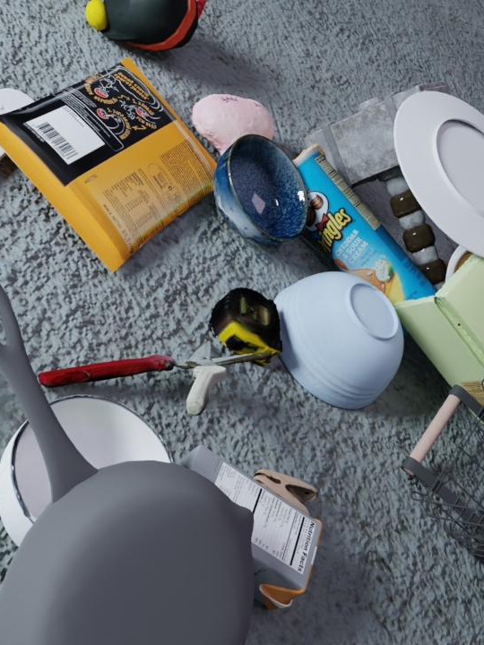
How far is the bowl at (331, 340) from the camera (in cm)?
83.8
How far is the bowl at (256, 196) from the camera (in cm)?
84.6
